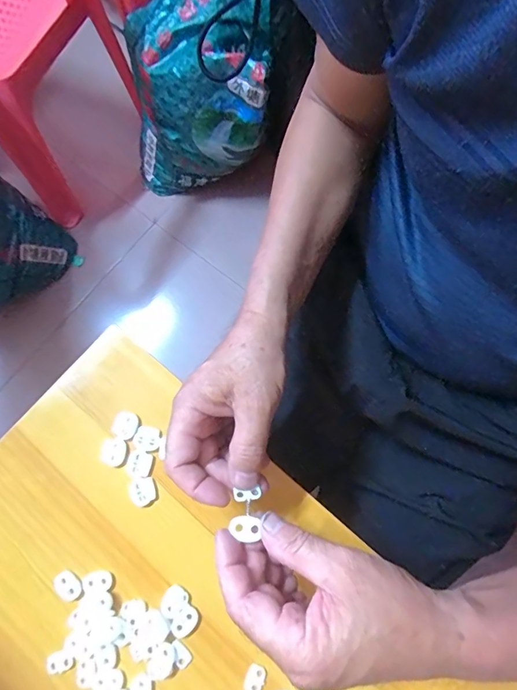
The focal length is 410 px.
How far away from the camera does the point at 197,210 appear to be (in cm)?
95.5

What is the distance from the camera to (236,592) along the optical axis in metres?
0.234

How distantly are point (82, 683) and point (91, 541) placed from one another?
0.099m

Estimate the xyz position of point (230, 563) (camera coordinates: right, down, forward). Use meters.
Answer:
(-0.017, 0.131, 0.247)

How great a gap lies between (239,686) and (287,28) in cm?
87.6

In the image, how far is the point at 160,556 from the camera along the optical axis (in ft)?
1.086

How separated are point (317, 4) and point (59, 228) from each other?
0.783m

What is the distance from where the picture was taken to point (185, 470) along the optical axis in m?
0.273

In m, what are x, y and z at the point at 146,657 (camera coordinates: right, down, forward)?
(-0.085, 0.237, 0.311)

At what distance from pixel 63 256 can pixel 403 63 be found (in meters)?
0.845

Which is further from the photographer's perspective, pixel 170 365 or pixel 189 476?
pixel 170 365

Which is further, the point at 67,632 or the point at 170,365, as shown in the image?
the point at 170,365

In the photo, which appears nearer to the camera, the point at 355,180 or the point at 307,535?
the point at 307,535

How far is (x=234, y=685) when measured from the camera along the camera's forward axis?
308 millimetres

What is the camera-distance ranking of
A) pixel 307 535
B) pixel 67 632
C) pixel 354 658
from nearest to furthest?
pixel 354 658 < pixel 307 535 < pixel 67 632

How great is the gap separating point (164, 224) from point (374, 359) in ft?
2.320

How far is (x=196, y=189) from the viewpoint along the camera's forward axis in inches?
36.53

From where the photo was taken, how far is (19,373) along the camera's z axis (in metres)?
0.900

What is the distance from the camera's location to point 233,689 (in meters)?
0.308

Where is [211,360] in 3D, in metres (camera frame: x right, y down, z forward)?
(-0.033, 0.011, 0.291)

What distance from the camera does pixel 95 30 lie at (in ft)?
2.634

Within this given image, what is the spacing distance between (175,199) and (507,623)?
937 mm

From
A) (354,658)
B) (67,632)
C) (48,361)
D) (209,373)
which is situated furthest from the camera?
(48,361)
